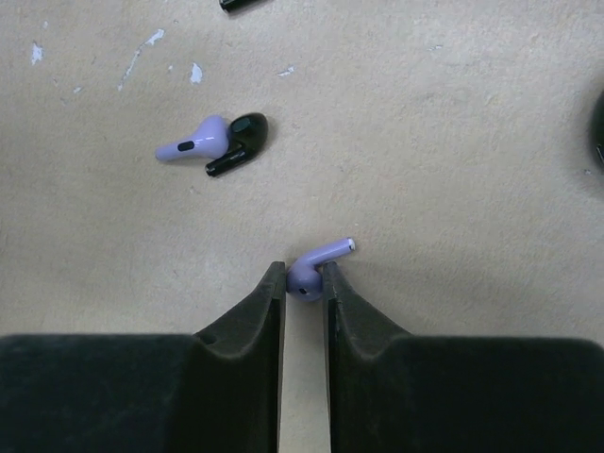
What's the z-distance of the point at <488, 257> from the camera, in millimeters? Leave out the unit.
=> 144
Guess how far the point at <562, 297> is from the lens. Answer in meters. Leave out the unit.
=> 0.143
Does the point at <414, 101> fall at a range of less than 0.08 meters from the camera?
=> No.
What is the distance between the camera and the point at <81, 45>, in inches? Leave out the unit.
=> 6.0
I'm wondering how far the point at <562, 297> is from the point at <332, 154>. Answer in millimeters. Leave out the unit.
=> 105
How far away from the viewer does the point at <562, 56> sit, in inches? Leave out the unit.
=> 5.1
